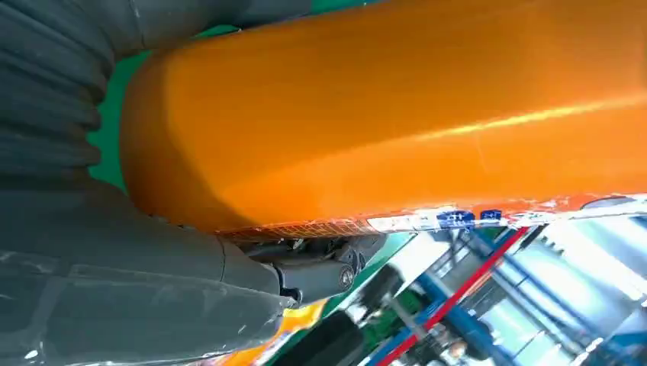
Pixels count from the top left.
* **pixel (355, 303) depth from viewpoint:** 939 mm
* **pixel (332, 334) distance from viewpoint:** 909 mm
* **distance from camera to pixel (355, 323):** 916 mm
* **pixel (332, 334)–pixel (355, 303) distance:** 104 mm
